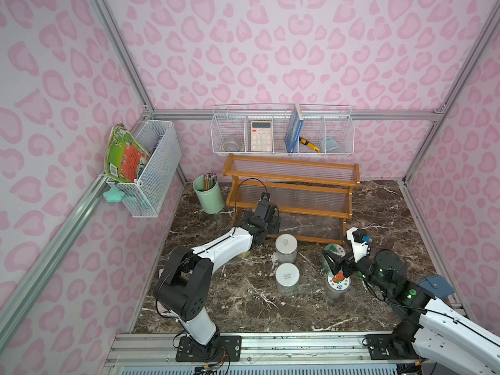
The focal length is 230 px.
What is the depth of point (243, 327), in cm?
79.5
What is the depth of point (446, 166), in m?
0.995
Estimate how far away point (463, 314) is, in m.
0.835
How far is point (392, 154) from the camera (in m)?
1.160
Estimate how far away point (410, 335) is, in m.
0.649
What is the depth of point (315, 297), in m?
0.855
